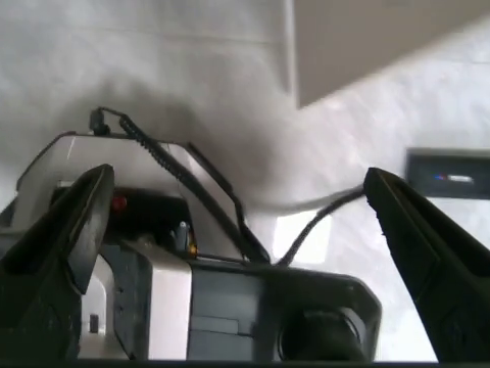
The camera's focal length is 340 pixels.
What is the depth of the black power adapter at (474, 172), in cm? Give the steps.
Actual span: about 11.3 cm
Edges: (473, 199), (475, 152)
Apparent span = sqrt((475 - 473)^2 + (199 - 152)^2) = 47 px
Distance = focal length * actual span / apparent span = 340 * 11.3 / 47 = 81.7 cm
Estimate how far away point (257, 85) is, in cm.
77.1
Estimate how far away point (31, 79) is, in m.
0.817
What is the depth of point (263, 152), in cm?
81.0
